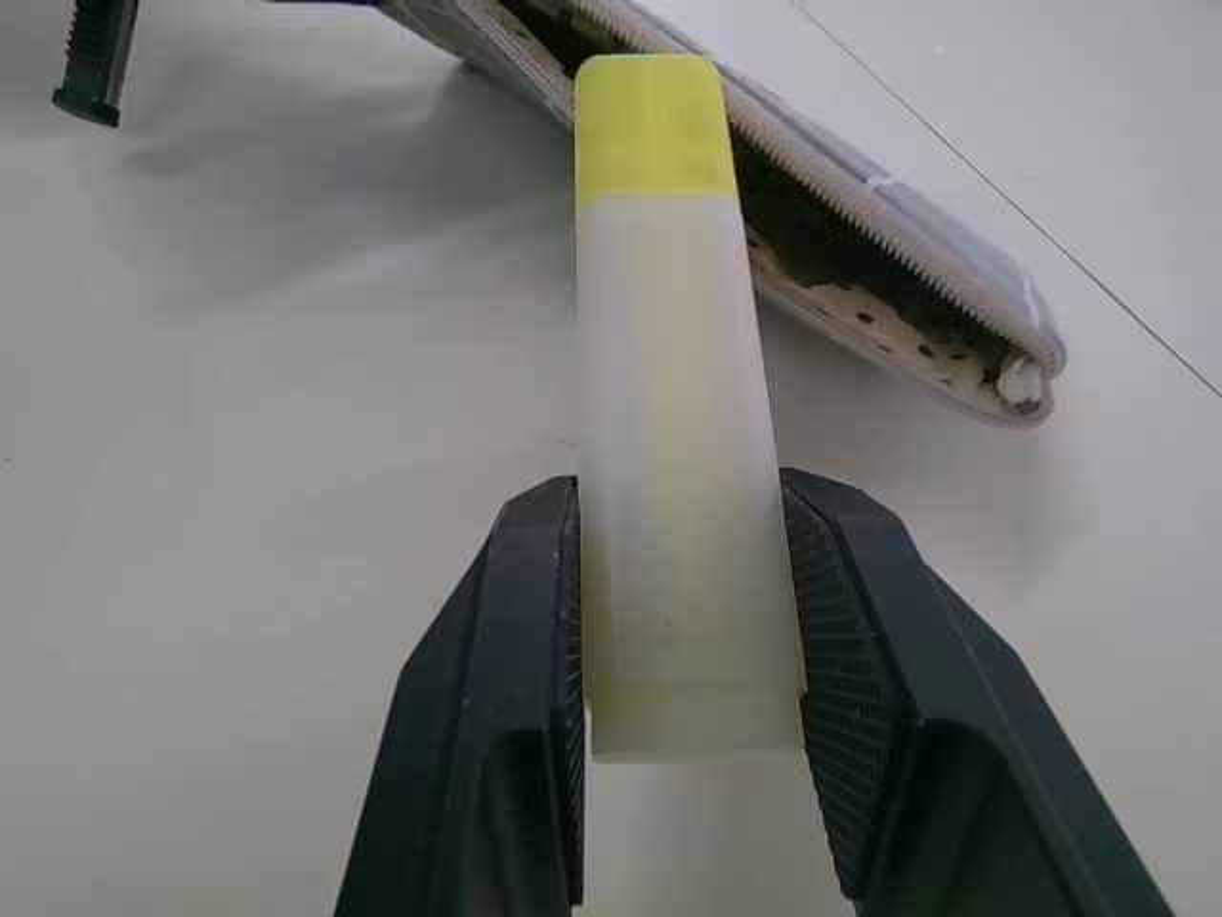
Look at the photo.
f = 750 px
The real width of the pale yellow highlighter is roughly 23 millimetres.
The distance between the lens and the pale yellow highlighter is 91 millimetres.
